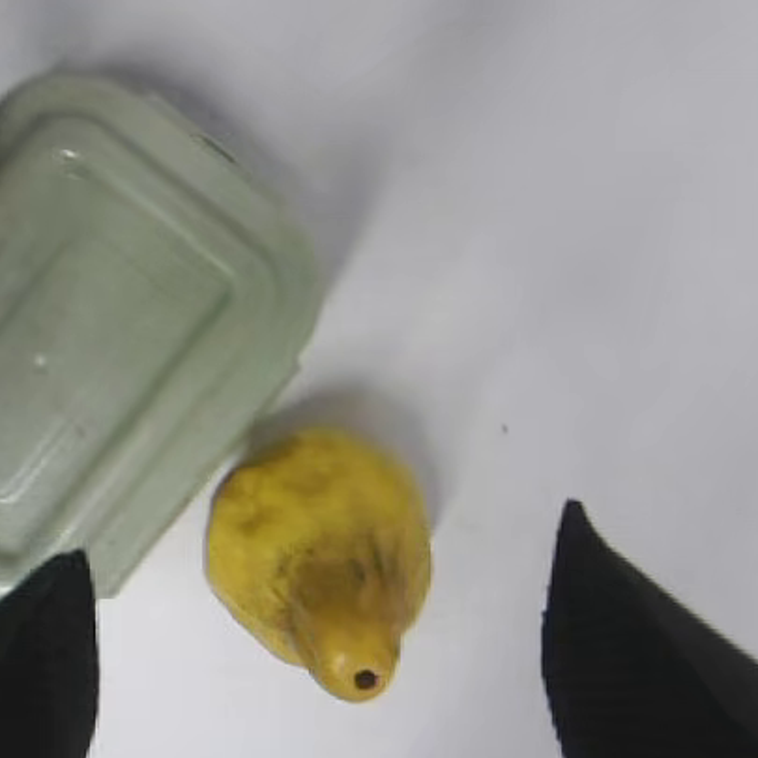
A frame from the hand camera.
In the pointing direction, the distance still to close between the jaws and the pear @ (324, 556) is 107 millimetres.
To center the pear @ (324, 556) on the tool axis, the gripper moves 2 millimetres right and 62 millimetres down.
